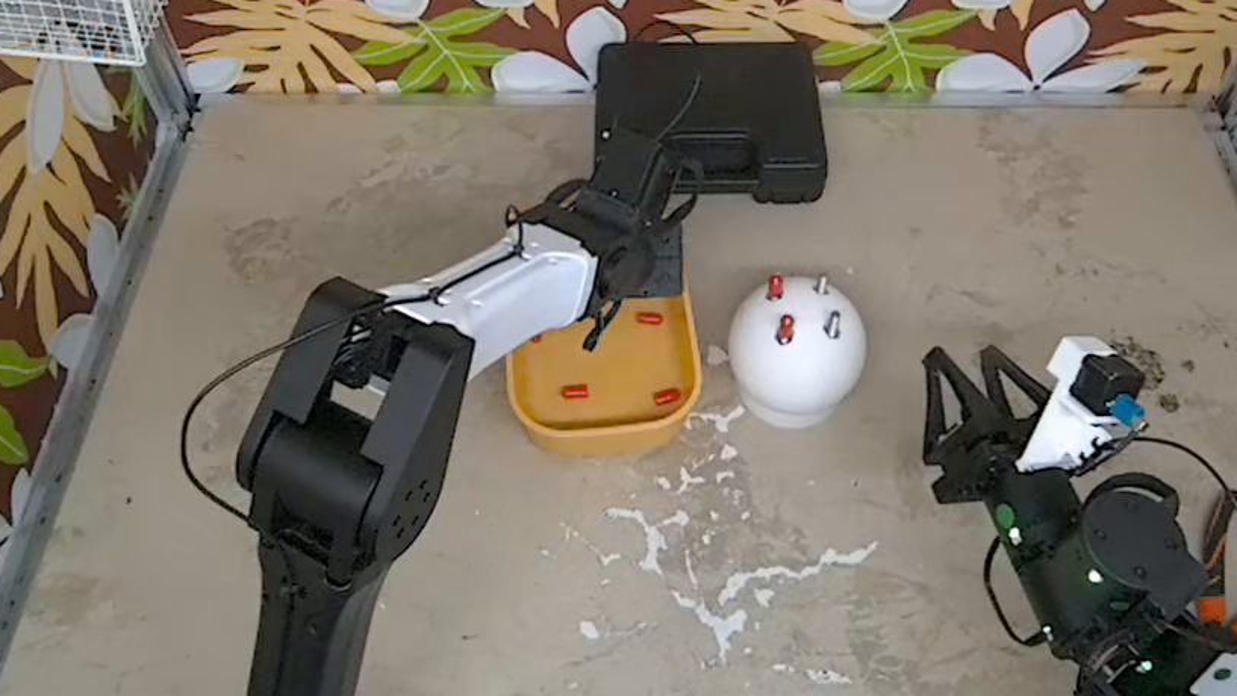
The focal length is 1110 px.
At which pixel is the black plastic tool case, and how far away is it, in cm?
(665, 114), 115.8 cm
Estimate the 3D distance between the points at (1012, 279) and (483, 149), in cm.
56.0
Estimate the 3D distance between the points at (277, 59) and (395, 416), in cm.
78.5
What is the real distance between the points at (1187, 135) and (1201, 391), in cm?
33.8
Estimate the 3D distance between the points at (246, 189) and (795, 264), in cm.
57.6
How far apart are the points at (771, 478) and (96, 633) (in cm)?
55.6
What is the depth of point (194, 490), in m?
0.55
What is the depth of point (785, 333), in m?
0.90
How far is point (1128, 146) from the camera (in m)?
1.22
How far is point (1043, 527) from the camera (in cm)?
69.6
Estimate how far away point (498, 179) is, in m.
1.16
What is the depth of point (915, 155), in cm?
118.4
